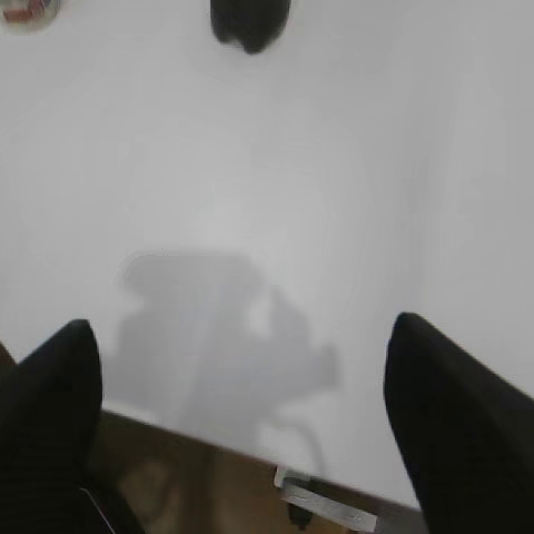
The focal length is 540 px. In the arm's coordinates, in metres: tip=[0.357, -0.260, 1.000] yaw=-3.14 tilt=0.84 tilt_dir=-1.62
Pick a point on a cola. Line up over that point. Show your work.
Cola: pixel (250, 22)
Going straight down, the gripper lands at: (219, 438)
Offset right in the picture ≈ 0.019 m
Offset up in the picture ≈ 0.299 m
Picture right, in the arm's axes = (cos(yaw), sin(yaw)) = (cos(-3.14), sin(-3.14)) = (-1.000, -0.002)
Picture up, in the arm's axes = (-sin(yaw), cos(yaw)) = (0.002, -1.000)
Move = offset right * picture right + offset up * picture up = 0.019 * (-1.000, -0.002) + 0.299 * (0.002, -1.000) = (-0.018, -0.299) m
Goal = tip + move = (0.357, -0.260) + (-0.018, -0.299) = (0.339, -0.559) m
Length of the move = sqrt((-0.018)^2 + (-0.299)^2) = 0.300 m
Already lined up (within 0.02 m)? 0.300 >= 0.02, so no
